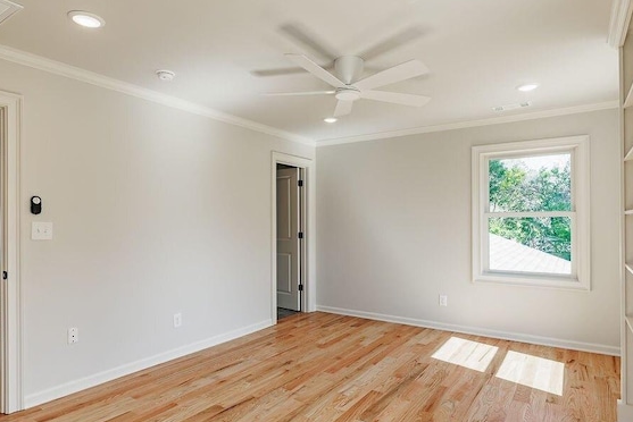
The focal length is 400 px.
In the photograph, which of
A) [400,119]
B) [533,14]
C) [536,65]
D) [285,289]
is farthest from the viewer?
[285,289]

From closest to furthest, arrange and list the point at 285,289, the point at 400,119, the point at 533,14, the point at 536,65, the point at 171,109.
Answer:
the point at 533,14 → the point at 536,65 → the point at 171,109 → the point at 400,119 → the point at 285,289

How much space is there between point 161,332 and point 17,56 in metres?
2.40

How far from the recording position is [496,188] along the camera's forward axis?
4.37 m

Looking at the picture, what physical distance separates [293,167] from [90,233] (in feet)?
9.59

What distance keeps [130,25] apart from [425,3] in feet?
5.52

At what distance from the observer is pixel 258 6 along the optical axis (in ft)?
7.03

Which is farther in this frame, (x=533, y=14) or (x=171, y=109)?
(x=171, y=109)

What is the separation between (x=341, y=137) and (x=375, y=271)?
1.84 m

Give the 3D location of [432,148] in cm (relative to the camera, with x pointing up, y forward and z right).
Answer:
(74, 465, 137)

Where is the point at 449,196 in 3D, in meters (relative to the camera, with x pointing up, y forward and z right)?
(0.16, 4.52, 1.53)

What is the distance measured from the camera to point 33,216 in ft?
9.12

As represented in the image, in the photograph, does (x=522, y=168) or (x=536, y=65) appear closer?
(x=536, y=65)

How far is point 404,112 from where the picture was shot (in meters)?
4.07

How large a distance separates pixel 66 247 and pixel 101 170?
0.66 m

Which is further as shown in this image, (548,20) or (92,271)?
(92,271)

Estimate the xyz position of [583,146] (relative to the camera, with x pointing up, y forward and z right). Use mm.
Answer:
(623, 3813, 2601)

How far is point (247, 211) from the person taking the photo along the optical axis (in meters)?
4.49

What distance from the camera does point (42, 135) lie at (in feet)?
9.33

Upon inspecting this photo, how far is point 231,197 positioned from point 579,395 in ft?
11.6

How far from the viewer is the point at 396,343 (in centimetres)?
407

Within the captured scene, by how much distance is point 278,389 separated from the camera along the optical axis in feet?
9.75

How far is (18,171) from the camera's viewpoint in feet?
8.89
